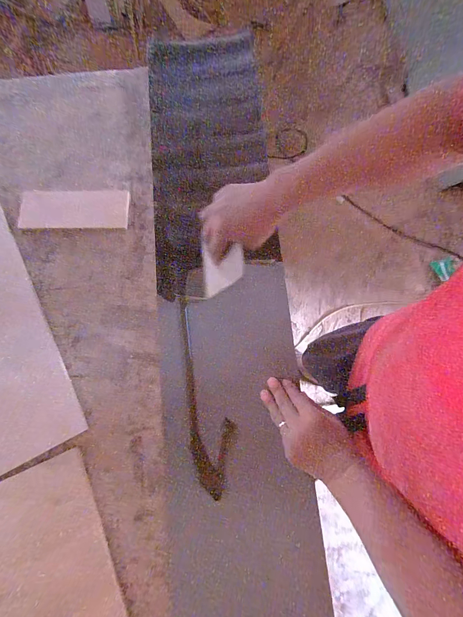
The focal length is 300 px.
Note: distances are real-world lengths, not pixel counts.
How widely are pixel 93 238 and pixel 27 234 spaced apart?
12.2 centimetres

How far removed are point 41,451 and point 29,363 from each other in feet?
0.469

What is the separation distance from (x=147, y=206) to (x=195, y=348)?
29.8cm

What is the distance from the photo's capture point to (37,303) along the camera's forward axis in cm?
54.0

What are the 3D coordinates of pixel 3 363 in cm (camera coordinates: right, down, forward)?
(-39.0, 9.4, 51.5)

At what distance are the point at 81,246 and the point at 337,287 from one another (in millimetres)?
1114

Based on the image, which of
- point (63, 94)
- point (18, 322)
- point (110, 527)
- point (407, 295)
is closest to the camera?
point (110, 527)

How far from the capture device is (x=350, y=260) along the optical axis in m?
1.397

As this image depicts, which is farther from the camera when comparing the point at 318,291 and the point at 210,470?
the point at 318,291

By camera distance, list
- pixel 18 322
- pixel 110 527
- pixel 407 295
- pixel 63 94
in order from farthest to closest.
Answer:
pixel 407 295, pixel 63 94, pixel 18 322, pixel 110 527

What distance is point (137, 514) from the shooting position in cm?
45.8

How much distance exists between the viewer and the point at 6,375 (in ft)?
1.681

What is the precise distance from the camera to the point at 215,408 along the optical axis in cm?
49.3

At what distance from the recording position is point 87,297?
1.786 feet

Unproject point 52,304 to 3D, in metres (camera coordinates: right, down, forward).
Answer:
(-0.323, -0.008, 0.541)

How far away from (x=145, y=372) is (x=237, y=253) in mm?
259

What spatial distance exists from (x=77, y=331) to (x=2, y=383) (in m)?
0.148

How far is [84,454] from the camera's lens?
48.1 centimetres

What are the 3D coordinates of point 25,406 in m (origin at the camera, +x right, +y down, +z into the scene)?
(-0.342, 0.163, 0.500)

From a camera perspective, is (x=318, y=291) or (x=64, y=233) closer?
(x=64, y=233)

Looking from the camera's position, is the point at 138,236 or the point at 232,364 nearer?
the point at 232,364

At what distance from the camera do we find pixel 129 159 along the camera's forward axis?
0.626m

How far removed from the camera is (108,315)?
0.535m
